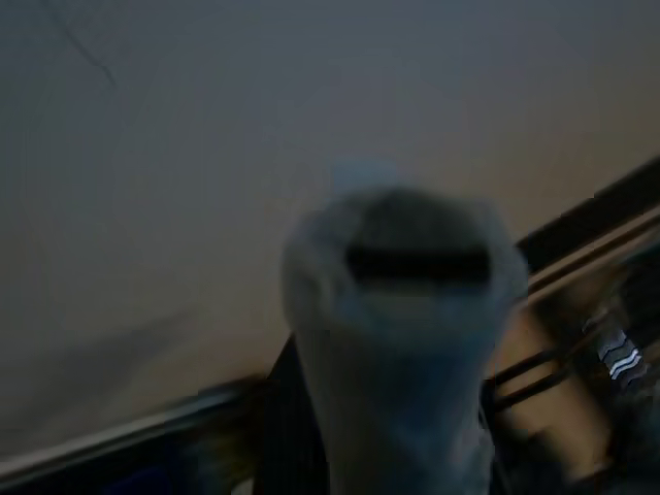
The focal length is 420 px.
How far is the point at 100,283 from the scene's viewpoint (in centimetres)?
24.0

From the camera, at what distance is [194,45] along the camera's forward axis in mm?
153

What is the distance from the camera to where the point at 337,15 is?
168mm

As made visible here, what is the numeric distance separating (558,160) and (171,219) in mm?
348

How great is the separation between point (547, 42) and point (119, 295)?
291mm

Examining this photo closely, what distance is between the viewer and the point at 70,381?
320mm

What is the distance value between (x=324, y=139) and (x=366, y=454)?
7.13 inches

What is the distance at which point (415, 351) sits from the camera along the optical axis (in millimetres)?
67

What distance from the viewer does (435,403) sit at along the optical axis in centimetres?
6.3

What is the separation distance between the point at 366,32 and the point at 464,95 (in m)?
0.091

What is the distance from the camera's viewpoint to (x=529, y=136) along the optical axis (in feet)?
1.076

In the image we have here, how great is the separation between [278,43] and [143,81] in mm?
53

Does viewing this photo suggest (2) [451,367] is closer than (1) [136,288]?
Yes

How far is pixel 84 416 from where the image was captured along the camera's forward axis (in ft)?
1.280

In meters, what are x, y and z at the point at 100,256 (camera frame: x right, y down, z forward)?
(-0.122, 0.005, 0.221)

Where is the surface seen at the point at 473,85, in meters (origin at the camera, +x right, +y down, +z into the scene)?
(0.081, -0.092, 0.241)

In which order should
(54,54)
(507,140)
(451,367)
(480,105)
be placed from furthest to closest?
(507,140)
(480,105)
(54,54)
(451,367)

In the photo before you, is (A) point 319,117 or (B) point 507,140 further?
(B) point 507,140

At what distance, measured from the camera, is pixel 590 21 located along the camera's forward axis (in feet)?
0.774

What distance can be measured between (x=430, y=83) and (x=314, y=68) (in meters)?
0.073

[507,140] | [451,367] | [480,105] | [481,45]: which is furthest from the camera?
[507,140]

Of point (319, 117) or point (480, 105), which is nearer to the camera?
point (319, 117)

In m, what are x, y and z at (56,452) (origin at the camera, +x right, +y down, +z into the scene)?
(-0.284, 0.212, 0.432)
